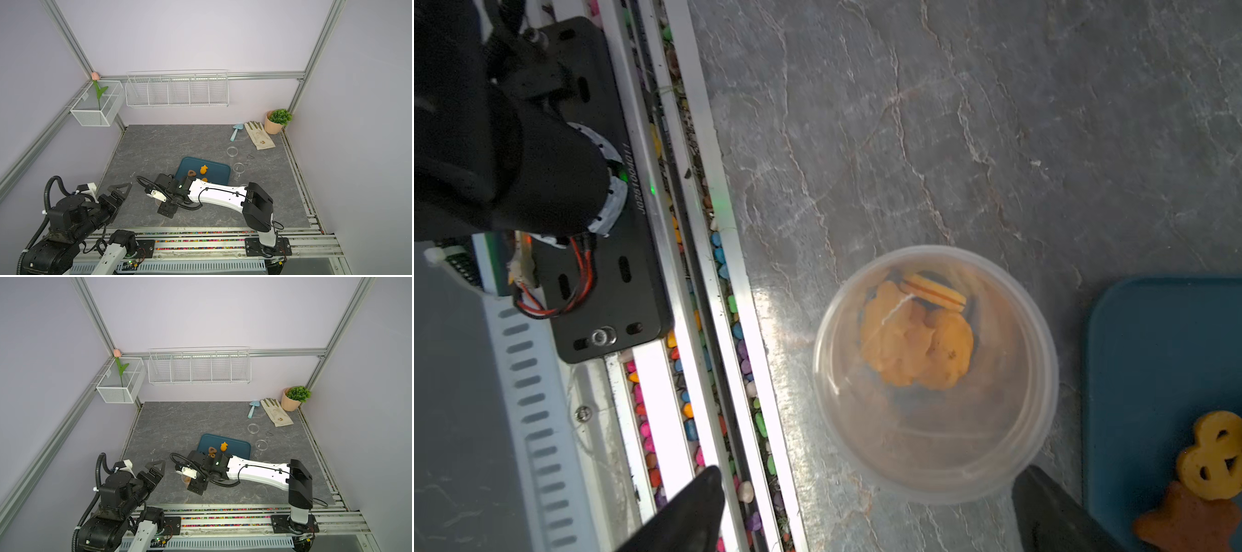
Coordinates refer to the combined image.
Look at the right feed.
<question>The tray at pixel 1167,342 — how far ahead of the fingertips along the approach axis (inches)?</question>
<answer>4.3 inches</answer>
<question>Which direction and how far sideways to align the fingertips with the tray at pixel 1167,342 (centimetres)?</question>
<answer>right: 17.9 centimetres</answer>
